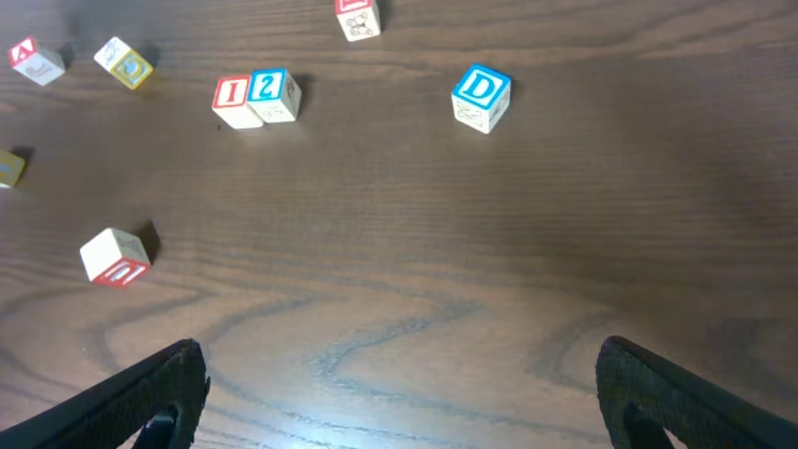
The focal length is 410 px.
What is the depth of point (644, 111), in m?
0.274
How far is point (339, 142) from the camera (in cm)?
31.9
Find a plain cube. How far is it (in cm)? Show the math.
Position in the image: (367, 20)
Edge pixels: (339, 20), (379, 20)
Span in the image = 379 − 339 = 40 px
True span ≈ 3.3 cm
Distance = focal length × true span ÷ span in the image = 410 × 3.3 ÷ 40 = 33.8 cm
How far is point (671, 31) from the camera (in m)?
0.289
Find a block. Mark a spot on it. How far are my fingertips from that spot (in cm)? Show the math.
Where the fingertips would meet: pixel (394, 371), depth ≈ 9.5 cm
Block: pixel (480, 94), depth ≈ 27.1 cm
Forward = object depth − fingertip depth = 27.1 − 9.5 = 17.6 cm
Right of the fingertips ≈ 5.7 cm
Down from the fingertips ≈ -12.1 cm
Straight-line distance = √(forward² + right² + down²) = √(17.6² + 5.7² + (-12.1)²) = 22.1 cm
